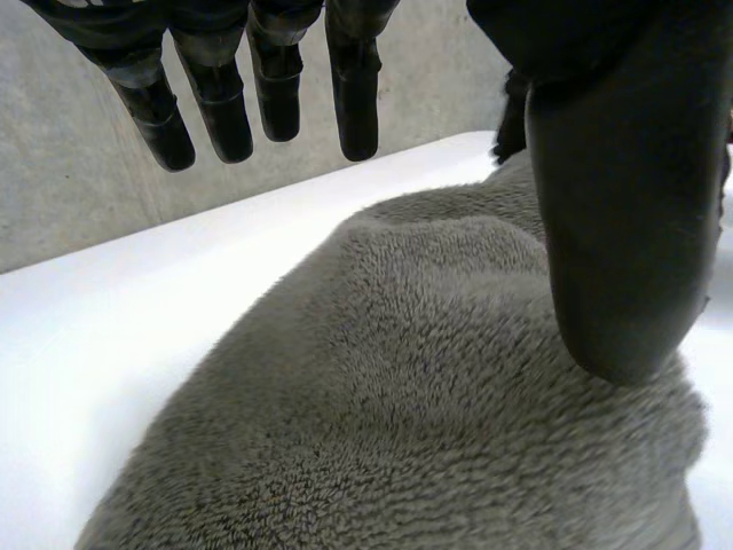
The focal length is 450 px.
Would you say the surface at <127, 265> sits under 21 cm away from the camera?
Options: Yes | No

No

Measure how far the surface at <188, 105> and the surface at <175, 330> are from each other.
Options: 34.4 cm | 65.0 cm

34.4 cm

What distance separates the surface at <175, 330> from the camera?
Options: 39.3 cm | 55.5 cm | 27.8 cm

39.3 cm

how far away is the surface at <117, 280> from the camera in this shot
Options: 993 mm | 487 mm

487 mm

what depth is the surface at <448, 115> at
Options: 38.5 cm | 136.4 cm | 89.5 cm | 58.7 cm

89.5 cm

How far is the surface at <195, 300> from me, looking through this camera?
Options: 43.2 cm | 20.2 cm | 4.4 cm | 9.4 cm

43.2 cm

